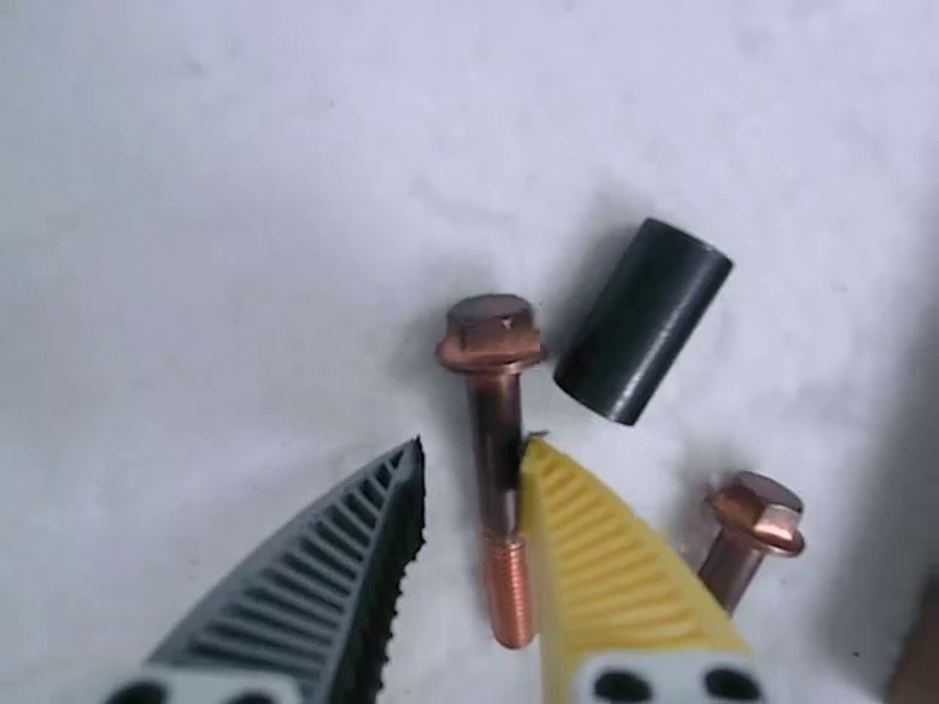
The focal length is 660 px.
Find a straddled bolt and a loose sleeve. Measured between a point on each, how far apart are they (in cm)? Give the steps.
Straddled bolt: pixel (498, 442), depth ≈ 13.7 cm
Loose sleeve: pixel (644, 342), depth ≈ 13.2 cm
Offset in the image plane ≈ 3.6 cm
Depth offset = 13.7 - 13.2 = 0.5 cm
Total distance = sqrt(offset in the image plane^2 + depth offset^2) = sqrt(3.6^2 + 0.5^2) = 3.6 cm
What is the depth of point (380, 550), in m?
0.103
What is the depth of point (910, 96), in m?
0.140
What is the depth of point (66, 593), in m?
0.154
